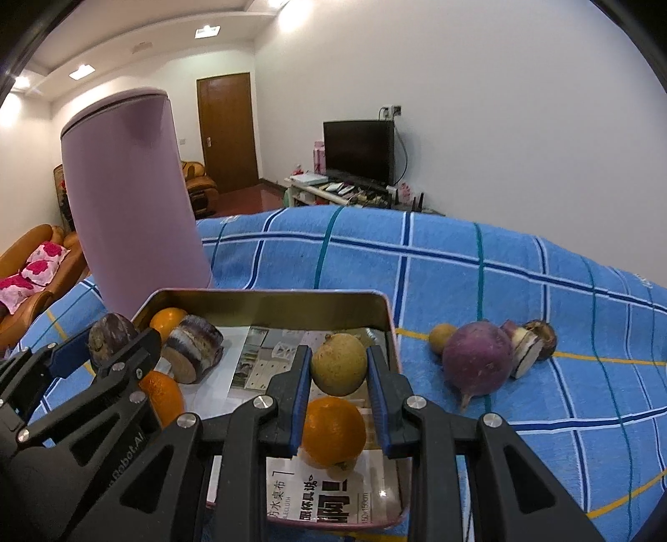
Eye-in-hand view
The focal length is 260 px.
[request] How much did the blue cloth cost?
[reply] I can't tell the cloth's price from a photo.
[request] what is distance of the yellow-brown round fruit at (339,363) to the camera
Measure in cm. Roughly is fine.
[reply] 11 cm
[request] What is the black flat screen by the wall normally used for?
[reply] Watching videos or viewing images
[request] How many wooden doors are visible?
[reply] There is one wooden door.
[request] how far away is the spot at (342,464) from the camera in this shot
Measure in cm. Roughly is fine.
[reply] 11 cm
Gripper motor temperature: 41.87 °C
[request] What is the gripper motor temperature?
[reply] 41.87 °C
[request] What's the distance from my viewpoint to the purple turnip at (477,365)? Measure in cm. Roughly is fine.
[reply] 13 cm
